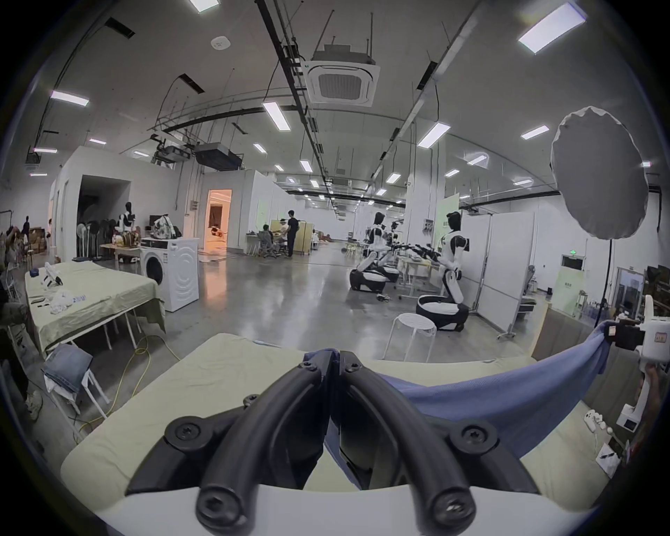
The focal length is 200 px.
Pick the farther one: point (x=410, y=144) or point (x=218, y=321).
The farther one is point (x=410, y=144).

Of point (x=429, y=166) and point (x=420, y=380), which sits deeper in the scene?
Point (x=429, y=166).

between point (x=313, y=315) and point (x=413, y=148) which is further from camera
The farther one is point (x=413, y=148).

